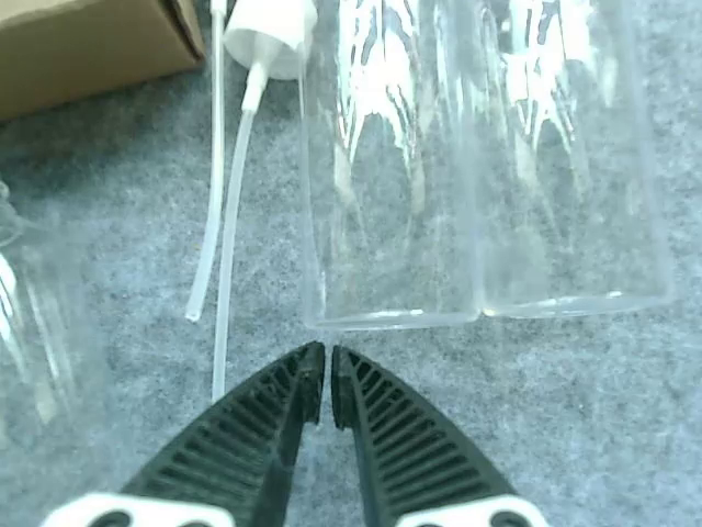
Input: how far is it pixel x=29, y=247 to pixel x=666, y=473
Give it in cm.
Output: 18.7 centimeters
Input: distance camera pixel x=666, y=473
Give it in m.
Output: 0.131 meters
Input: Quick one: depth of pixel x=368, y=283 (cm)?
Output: 14.0 centimeters
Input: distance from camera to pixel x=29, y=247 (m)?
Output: 0.143 meters
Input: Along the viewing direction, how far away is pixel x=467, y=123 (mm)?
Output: 146 millimeters
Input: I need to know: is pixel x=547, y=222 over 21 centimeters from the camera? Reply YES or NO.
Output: NO
